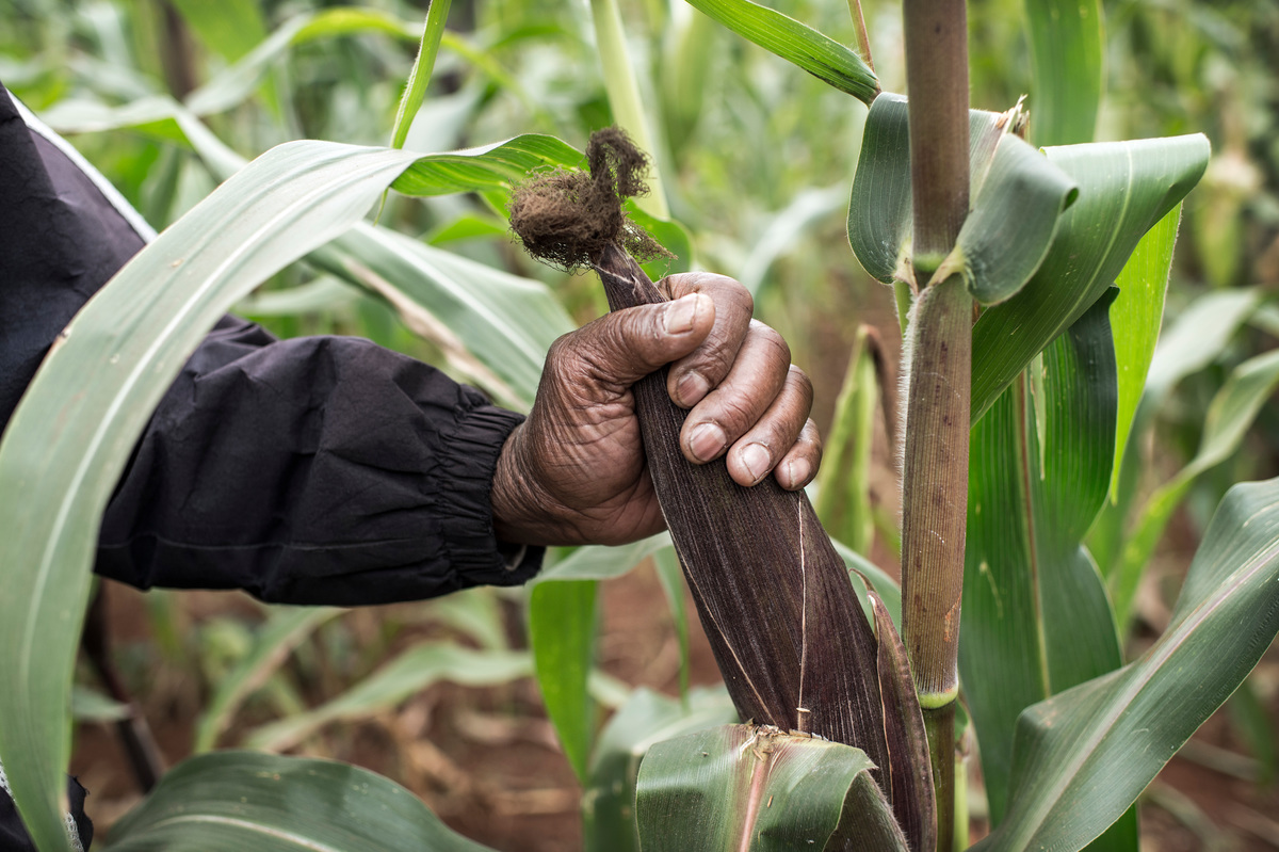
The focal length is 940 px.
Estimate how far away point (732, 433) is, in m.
0.261
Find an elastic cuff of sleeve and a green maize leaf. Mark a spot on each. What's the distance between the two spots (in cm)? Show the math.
Elastic cuff of sleeve: at (478, 503), depth ~ 33.8 cm
Green maize leaf: at (1036, 544), depth ~ 34.1 cm
Gap across the image ~ 20.3 cm
Depth gap = 34.1 - 33.8 = 0.3 cm
Straight-line distance = sqrt(gap across the image**2 + depth gap**2) = sqrt(20.3**2 + 0.3**2) = 20.3 cm
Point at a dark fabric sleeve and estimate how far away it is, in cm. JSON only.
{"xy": [312, 476], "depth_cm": 33.7}
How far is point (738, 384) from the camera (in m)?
0.274
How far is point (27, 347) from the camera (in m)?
0.327
